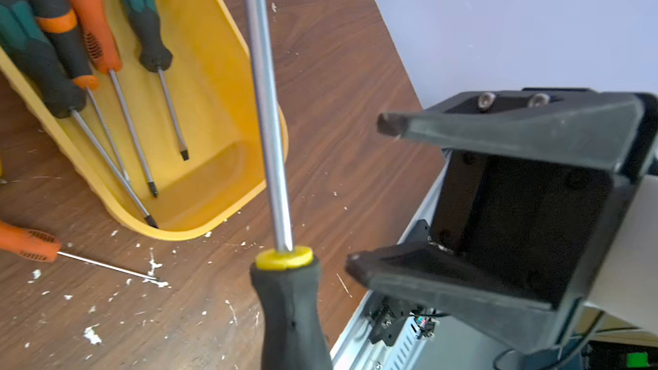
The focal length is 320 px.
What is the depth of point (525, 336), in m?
0.129
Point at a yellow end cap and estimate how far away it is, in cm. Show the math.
Location: (269, 261)
Endpoints: (255, 262), (313, 255)
Size in pixels = √((313 − 255)² + (262 − 255)²) = 58 px
True size ≈ 1.4 cm
Depth = focal length × true size / size in pixels = 320 × 1.4 / 58 = 7.7 cm
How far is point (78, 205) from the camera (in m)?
0.247
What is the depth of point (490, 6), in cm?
48.7
